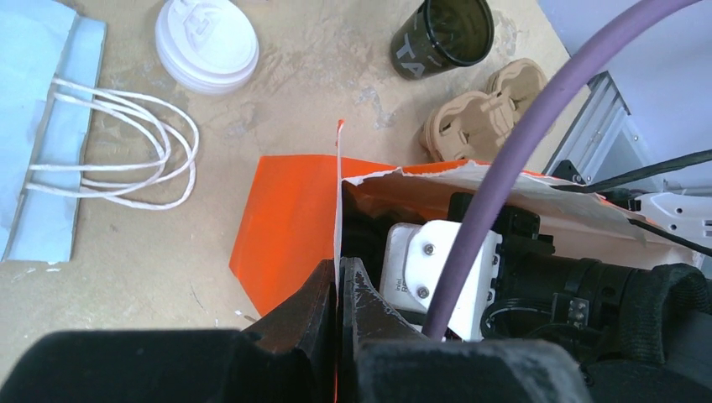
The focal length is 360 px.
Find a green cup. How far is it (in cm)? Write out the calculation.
Location: (433, 54)
Opposite edges: (392, 39), (493, 39)
Span in the image = 493 − 392 = 101 px
True span ≈ 11.1 cm
Depth = focal length × true span ÷ span in the image = 360 × 11.1 ÷ 101 = 39.6 cm
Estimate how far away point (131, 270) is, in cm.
32.1
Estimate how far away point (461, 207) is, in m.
0.212
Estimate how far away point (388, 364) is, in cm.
3.2
